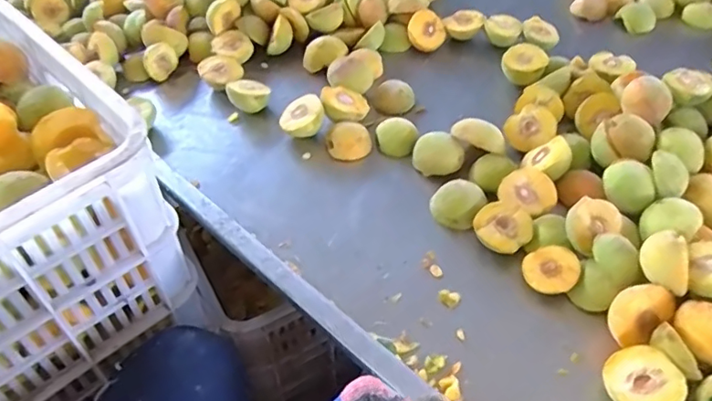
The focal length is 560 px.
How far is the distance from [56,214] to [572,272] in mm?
447

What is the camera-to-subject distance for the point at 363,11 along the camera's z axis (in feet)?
2.74

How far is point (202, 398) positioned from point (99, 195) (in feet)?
0.58

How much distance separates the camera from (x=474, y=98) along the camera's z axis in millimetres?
793

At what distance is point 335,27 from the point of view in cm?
83.7

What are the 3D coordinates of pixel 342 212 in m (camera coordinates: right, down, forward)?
(-0.015, 0.013, 0.627)

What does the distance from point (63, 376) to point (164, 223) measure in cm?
16.8

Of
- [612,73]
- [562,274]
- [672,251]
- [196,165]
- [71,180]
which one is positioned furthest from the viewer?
[612,73]

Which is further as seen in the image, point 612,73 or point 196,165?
point 612,73

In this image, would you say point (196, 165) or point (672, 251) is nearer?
point (672, 251)

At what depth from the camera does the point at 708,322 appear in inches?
18.30

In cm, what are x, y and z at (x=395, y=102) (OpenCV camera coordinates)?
(5.2, -12.9, 73.9)

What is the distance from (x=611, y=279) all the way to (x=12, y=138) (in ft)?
1.80

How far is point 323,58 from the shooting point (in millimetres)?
791

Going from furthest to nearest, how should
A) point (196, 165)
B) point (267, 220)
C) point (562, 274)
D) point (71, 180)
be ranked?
point (196, 165), point (267, 220), point (562, 274), point (71, 180)

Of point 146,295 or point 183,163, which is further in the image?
point 183,163

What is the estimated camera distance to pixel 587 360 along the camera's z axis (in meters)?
0.50

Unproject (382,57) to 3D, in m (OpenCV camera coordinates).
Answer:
(0.040, -0.212, 0.828)

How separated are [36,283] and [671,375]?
50.8 centimetres

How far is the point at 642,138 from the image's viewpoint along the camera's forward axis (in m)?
0.63

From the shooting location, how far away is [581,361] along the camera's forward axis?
499 mm

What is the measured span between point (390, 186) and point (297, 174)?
0.11 metres

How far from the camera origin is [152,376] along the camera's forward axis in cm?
43.8
